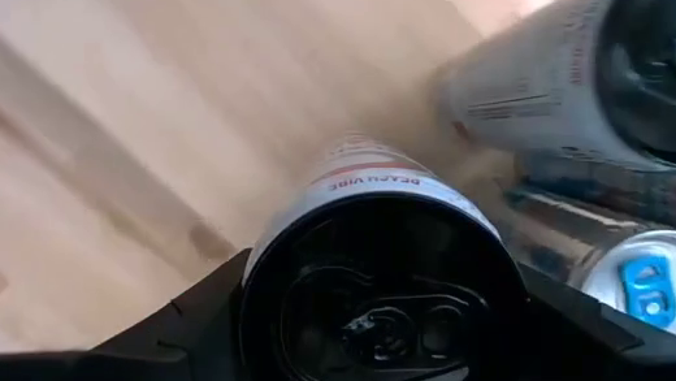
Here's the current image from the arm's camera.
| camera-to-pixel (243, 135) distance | 25 cm |
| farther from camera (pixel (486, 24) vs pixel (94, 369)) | pixel (486, 24) |
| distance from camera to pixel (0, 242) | 31 cm |
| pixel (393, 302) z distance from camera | 8 cm |
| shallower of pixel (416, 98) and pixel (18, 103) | pixel (416, 98) |
